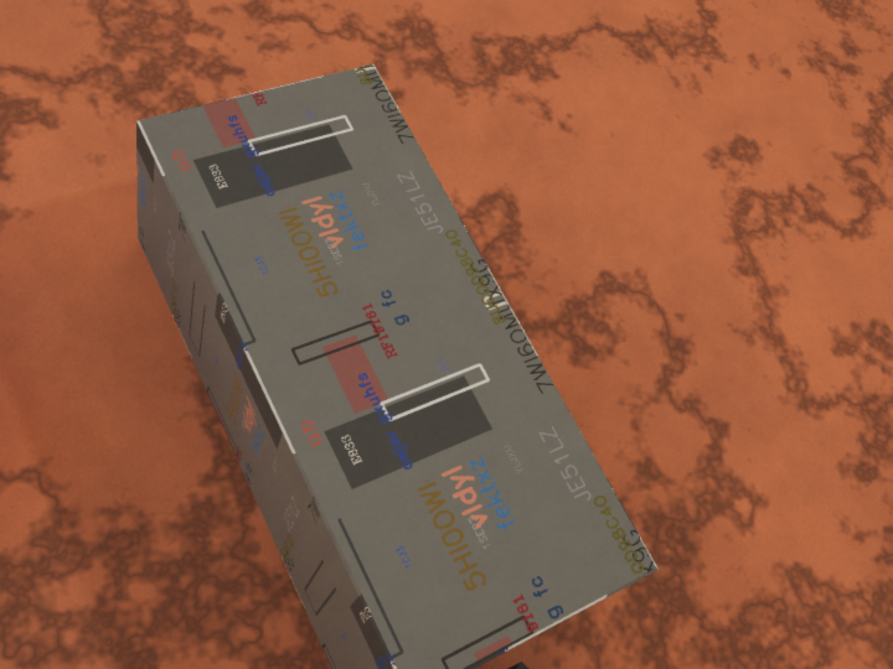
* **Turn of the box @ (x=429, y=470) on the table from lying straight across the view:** 62°
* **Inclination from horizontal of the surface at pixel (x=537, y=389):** 0°
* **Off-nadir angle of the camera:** 30°
